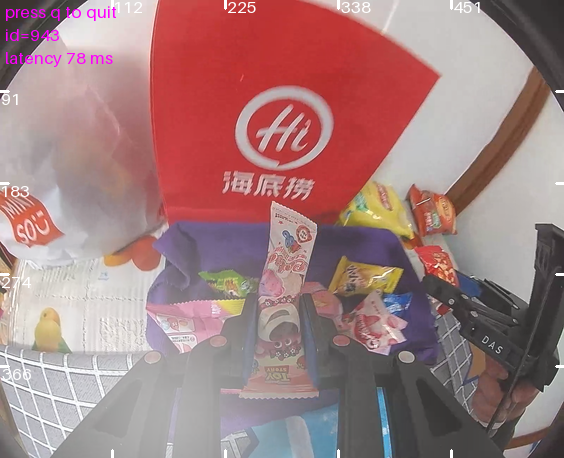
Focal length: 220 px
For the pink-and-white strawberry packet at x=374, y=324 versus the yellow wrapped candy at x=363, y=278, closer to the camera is the pink-and-white strawberry packet.
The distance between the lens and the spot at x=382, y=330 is 20 centimeters.
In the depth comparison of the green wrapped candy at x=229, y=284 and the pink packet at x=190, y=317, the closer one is the pink packet.
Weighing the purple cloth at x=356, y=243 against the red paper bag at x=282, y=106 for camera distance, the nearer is the red paper bag.
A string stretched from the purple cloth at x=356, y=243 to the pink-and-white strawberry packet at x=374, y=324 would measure 13 centimeters.
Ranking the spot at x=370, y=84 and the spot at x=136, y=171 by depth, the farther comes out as the spot at x=136, y=171.
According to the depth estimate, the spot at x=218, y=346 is 7 centimeters from the camera.
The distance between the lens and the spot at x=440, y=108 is 25 centimeters.
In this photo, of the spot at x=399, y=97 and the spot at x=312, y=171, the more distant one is the spot at x=312, y=171.
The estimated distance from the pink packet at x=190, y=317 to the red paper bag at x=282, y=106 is 18 centimeters.
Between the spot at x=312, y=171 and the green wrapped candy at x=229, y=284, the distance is 13 centimeters.
